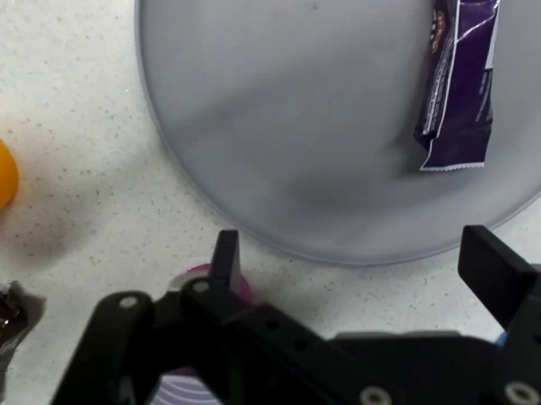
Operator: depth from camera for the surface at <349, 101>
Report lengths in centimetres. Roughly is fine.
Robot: 24
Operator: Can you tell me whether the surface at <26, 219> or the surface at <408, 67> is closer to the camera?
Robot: surface at <408, 67>
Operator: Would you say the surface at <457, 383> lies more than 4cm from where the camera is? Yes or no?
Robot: yes
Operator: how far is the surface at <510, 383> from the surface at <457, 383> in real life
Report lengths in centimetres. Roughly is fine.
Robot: 1
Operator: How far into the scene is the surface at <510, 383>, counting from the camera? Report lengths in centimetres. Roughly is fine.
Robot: 7
